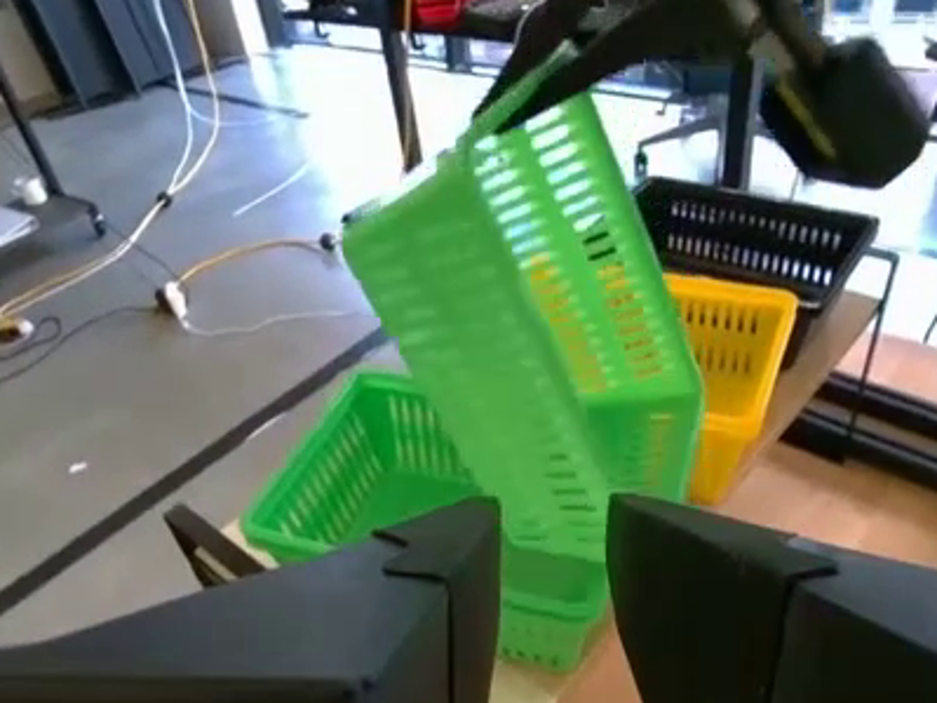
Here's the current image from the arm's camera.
Compared with the fingertips, the yellow basket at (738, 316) sits off to the side by 13.1 centimetres to the right.
Along where the gripper points, the separation between its tips and the yellow basket is 31.6 centimetres.
